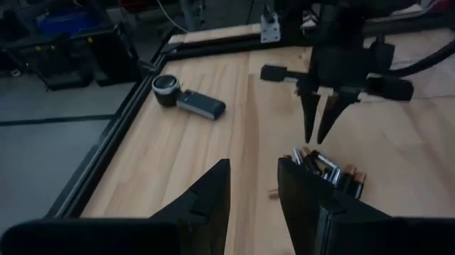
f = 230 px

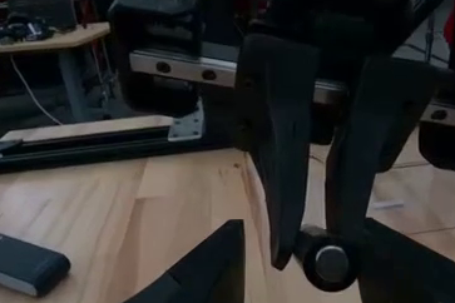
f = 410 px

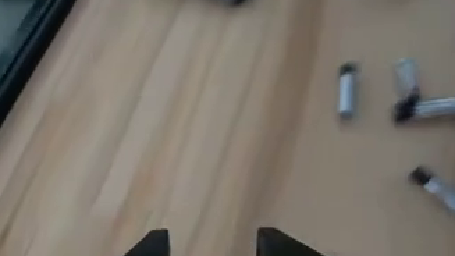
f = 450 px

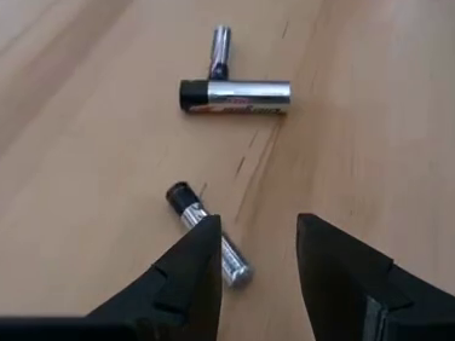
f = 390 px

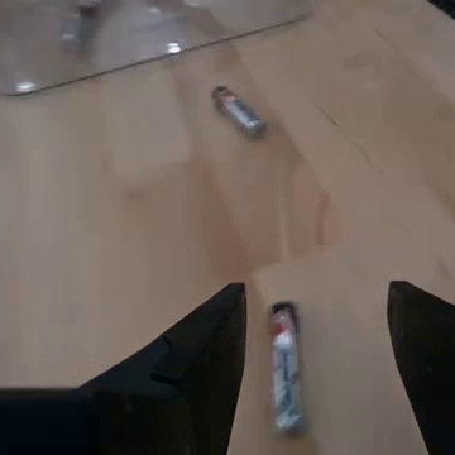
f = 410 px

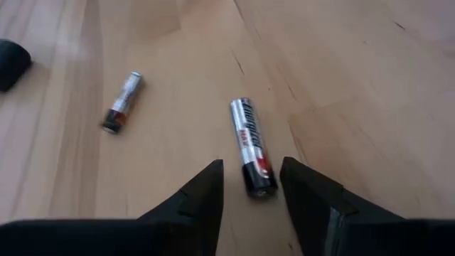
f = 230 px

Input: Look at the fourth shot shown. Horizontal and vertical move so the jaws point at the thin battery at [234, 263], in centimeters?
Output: 0.5 left, 1.9 down
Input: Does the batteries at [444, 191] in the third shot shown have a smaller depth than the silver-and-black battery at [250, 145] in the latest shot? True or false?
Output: False.
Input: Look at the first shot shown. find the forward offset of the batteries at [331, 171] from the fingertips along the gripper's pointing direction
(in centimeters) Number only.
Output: 18.8
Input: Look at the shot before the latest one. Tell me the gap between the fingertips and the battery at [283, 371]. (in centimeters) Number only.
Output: 4.2
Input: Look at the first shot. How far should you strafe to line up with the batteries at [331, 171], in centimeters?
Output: 13.3 right
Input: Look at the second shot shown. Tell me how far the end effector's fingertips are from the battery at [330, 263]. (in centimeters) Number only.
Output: 1.2
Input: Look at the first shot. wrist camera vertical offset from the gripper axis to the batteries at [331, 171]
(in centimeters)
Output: 11.0 down
